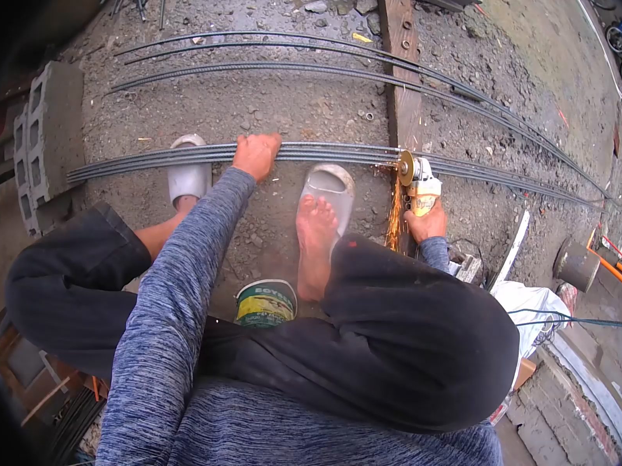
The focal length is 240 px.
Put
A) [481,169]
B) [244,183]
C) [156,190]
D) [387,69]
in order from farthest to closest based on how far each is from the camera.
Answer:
[481,169] > [156,190] > [387,69] > [244,183]

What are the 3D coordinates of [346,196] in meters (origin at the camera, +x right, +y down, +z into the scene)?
(0.082, -0.084, 0.545)

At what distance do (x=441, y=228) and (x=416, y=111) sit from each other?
28.9 cm

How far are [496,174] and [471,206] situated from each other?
165 millimetres

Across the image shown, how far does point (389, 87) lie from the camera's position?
1.553 feet

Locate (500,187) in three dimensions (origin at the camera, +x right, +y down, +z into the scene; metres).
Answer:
(0.683, -0.169, 0.657)

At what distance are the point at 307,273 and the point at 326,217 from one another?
0.473 feet

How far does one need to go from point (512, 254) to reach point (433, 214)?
0.509 m

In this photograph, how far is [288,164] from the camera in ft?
1.836

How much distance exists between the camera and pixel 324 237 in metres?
0.558

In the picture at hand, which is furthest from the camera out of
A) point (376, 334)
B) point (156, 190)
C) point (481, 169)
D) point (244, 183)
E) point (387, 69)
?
point (481, 169)

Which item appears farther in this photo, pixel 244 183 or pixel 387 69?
pixel 387 69

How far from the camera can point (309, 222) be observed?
0.550m

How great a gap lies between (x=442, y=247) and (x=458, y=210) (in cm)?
31.1

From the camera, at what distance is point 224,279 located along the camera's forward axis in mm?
656

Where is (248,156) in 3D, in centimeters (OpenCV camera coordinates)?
(-11.5, -13.8, 41.0)

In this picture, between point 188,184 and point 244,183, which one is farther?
point 188,184

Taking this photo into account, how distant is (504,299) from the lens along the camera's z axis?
0.647 metres

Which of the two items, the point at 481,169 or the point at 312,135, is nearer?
the point at 312,135

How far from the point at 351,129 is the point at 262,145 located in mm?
241

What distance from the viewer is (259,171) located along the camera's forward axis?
41.2 centimetres

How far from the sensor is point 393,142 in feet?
1.747

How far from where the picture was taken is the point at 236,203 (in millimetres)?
353
